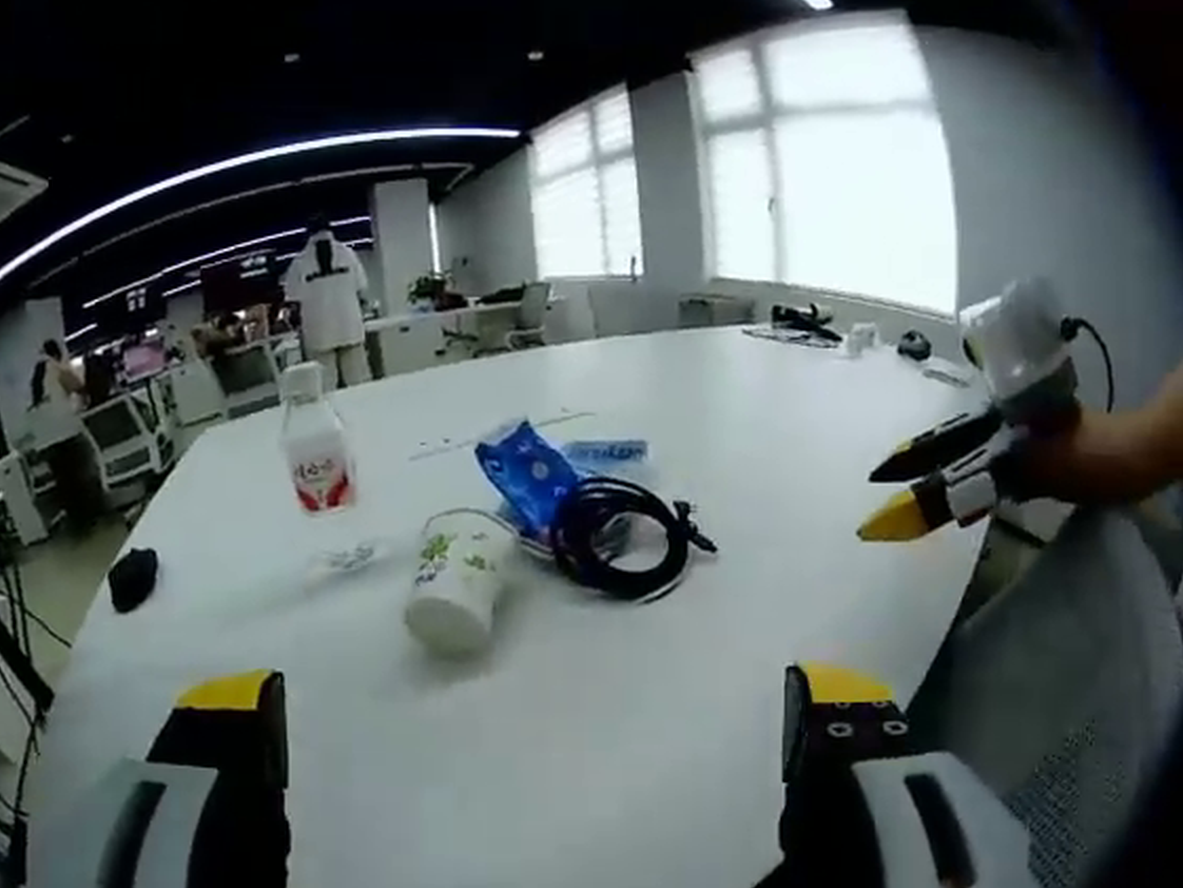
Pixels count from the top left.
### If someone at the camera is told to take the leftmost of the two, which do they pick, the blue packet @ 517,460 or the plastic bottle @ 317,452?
the plastic bottle

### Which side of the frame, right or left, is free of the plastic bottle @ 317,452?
right

